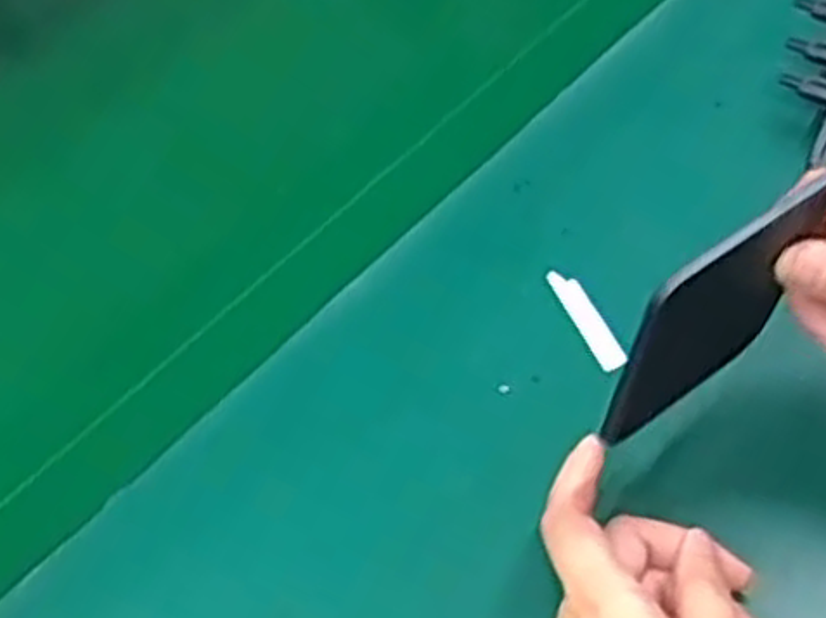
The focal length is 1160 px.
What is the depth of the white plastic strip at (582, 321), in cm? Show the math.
Opposite edges: (554, 270), (617, 370)
Real size ~ 5.1 cm
Apparent size = sqrt((617 - 554)**2 + (370 - 270)**2) = 118 px
Distance from the camera = focal length * real size / apparent size = 1160 * 5.1 / 118 = 50.1 cm
